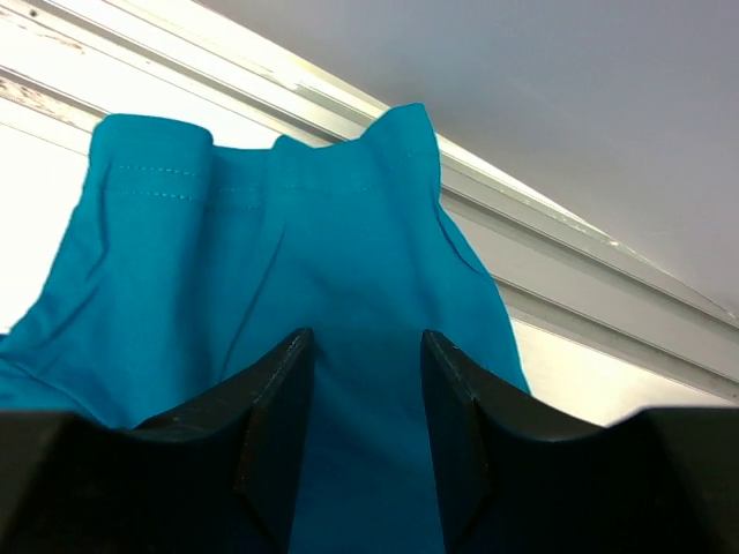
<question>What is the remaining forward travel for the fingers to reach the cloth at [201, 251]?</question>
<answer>approx. 0.020 m</answer>
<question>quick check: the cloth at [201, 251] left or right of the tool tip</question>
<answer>left</answer>
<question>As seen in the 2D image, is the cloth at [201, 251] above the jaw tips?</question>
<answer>yes</answer>
